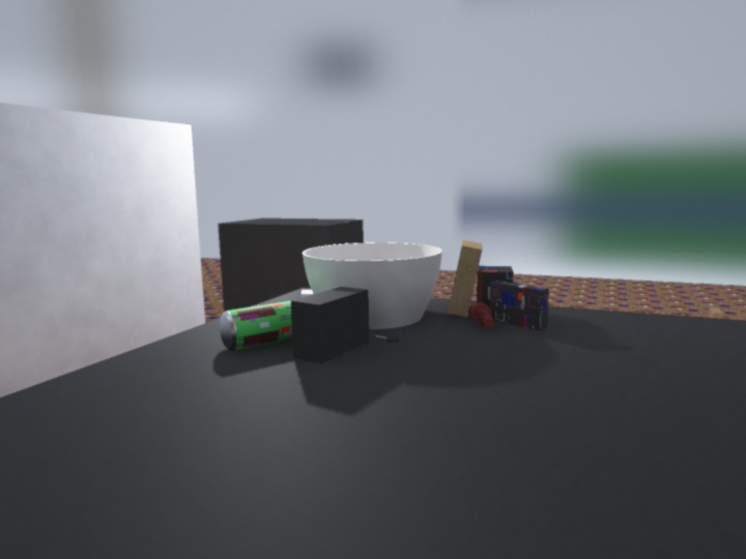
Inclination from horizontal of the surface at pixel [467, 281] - 90 deg
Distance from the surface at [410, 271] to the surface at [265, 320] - 0.215 meters
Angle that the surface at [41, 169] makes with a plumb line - 0 deg
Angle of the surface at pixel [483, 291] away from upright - 0 deg
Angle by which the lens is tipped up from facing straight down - 80 deg
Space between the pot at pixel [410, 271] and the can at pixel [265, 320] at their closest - 0.026 meters
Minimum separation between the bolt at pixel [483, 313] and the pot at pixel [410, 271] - 0.064 meters
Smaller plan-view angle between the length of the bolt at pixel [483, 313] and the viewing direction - 0 deg
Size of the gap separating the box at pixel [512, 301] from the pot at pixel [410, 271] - 0.080 meters
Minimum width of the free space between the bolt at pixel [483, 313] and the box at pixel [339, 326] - 0.167 meters
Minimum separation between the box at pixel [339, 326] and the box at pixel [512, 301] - 0.215 meters
